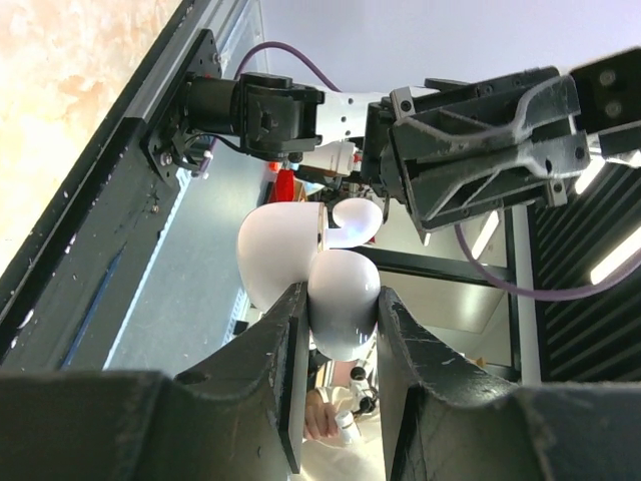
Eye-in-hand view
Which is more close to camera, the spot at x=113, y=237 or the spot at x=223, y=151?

spot at x=113, y=237

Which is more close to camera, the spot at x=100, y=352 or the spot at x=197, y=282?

spot at x=100, y=352

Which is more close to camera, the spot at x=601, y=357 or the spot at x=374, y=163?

spot at x=374, y=163

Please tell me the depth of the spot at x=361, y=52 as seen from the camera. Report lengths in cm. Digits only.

76.2

